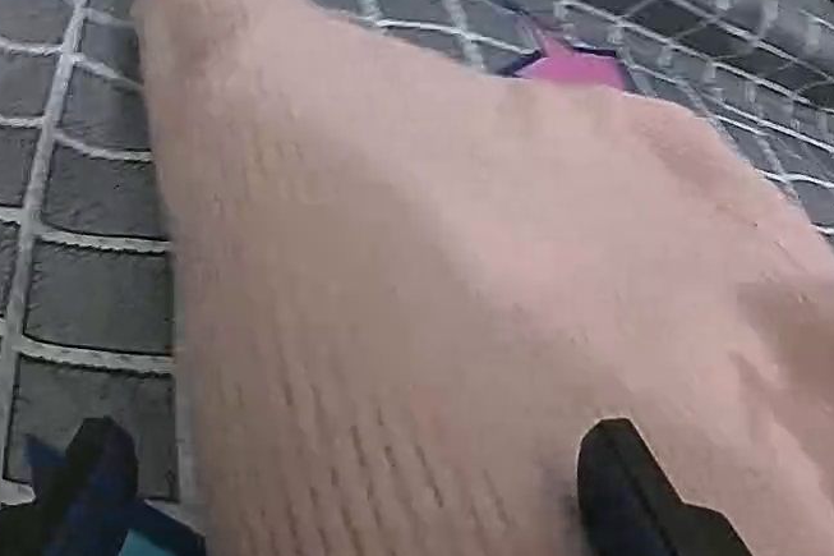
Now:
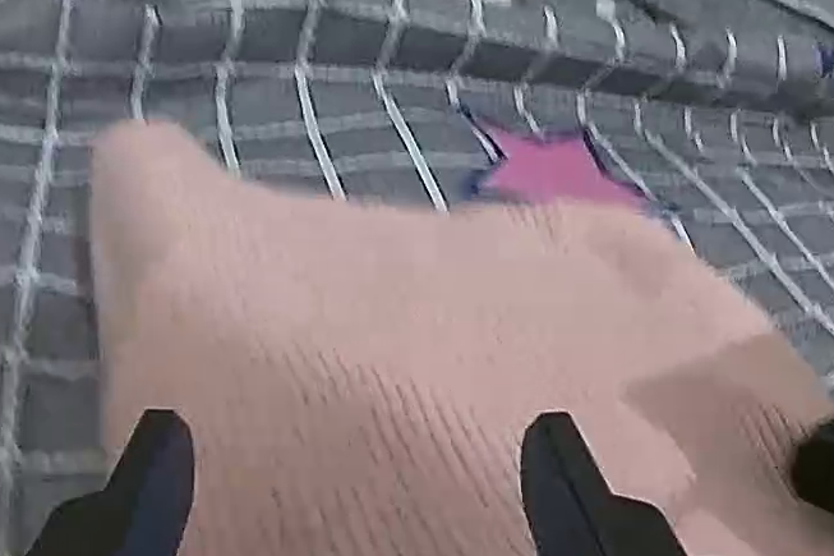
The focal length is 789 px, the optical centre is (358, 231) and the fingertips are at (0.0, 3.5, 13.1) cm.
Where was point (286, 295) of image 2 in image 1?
[344, 119]
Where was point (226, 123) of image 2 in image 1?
out of view
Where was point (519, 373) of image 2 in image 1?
[567, 242]
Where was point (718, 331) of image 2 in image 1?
[760, 241]
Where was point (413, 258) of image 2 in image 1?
[471, 111]
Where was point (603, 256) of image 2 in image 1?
[651, 145]
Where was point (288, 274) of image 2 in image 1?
[348, 98]
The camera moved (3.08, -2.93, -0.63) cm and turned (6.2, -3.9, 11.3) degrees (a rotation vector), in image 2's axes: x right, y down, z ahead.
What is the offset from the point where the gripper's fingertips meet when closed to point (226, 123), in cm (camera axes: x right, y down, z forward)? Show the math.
Same point in image 1: out of view, so can't triangulate
Estimated depth ≈ 37.7 cm
Right of the camera = (x - centre x) * depth / focal length = (226 - 358) * 37.7 / 789 = -6.3 cm
Down from the camera = (y - centre y) * depth / focal length = (123 - 231) * 37.7 / 789 = -5.2 cm
Offset = (right, down, depth) - fingertips = (-6.3, -5.2, 37.7) - (0.0, 3.5, 13.1) = (-6.3, -8.7, 24.6) cm
Would closing now pinch that exact spot? no
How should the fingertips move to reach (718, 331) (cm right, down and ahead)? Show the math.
Same point in image 1: (760, 241)
Lens distortion: too large to triangulate
Estimated depth ≈ 22.9 cm
Right of the camera ≈ 11.4 cm
Down from the camera ≈ 3.2 cm
Offset = (right, down, depth) - fingertips = (11.4, 3.2, 22.9) - (0.0, 3.5, 13.1) = (11.4, -0.3, 9.8) cm
Would closing now pinch that exact spot? no
